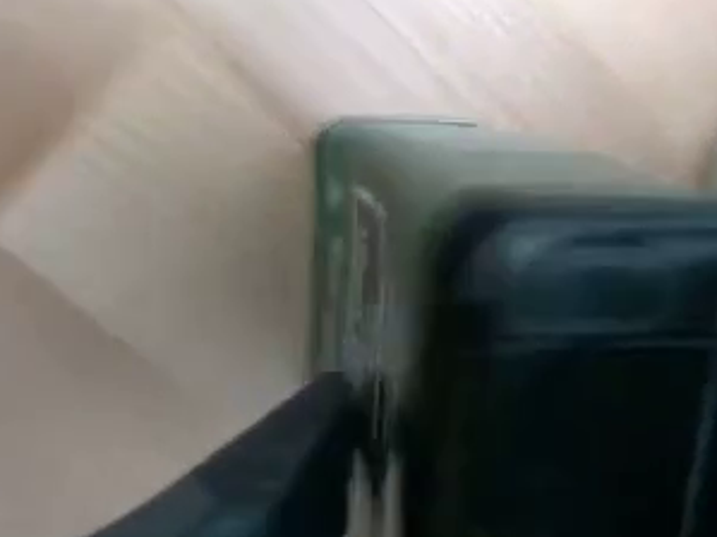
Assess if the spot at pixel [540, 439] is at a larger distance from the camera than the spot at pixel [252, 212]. no
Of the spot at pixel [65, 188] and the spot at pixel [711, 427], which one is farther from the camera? the spot at pixel [65, 188]
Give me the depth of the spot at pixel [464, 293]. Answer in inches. around 2.5 inches
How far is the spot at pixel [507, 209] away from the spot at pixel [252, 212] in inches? around 3.2 inches
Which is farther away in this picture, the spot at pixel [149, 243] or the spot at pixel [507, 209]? the spot at pixel [149, 243]
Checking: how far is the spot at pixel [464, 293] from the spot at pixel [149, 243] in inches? around 3.4 inches
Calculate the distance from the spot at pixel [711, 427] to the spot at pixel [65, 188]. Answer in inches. around 4.1 inches
